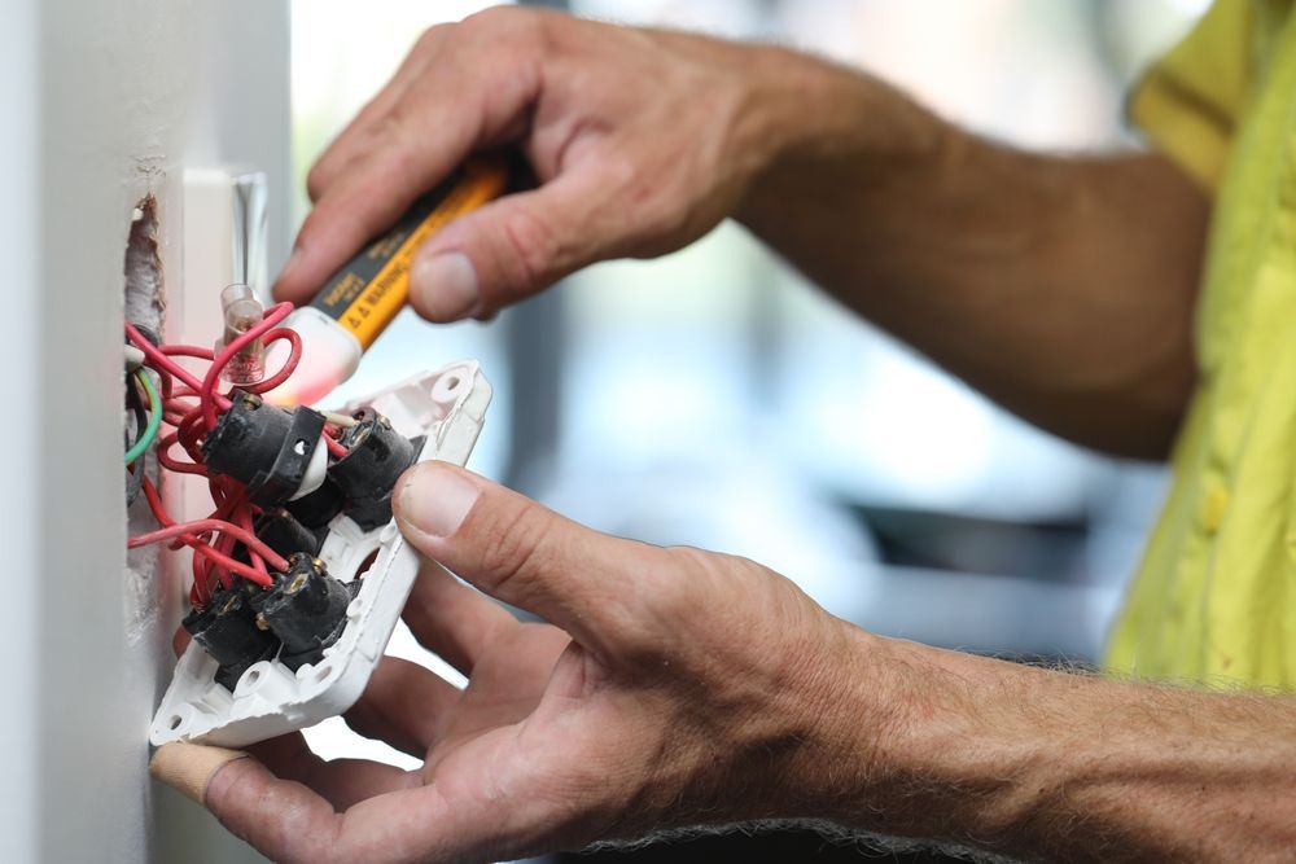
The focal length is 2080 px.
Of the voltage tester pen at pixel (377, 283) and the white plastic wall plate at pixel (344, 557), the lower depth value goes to the white plastic wall plate.
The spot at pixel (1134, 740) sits 57.1 centimeters from the camera.
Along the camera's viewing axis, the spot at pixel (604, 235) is 67.4 centimeters out.
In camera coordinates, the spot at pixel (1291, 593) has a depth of 63.9 centimeters.
